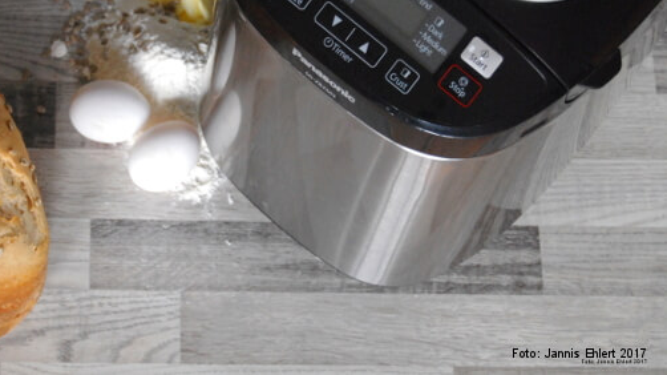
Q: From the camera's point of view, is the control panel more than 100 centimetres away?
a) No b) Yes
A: a) No
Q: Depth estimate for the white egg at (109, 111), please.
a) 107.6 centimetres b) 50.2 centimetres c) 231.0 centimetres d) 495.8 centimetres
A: a) 107.6 centimetres
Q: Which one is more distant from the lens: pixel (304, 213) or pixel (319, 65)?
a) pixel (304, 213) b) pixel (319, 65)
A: a) pixel (304, 213)
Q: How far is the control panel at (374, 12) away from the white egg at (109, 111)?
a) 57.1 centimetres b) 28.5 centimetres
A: b) 28.5 centimetres
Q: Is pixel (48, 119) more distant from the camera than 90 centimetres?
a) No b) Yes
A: b) Yes
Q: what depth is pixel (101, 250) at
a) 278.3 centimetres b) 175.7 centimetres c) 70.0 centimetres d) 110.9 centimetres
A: d) 110.9 centimetres
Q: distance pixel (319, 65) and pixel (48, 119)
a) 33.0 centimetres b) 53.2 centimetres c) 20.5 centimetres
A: a) 33.0 centimetres
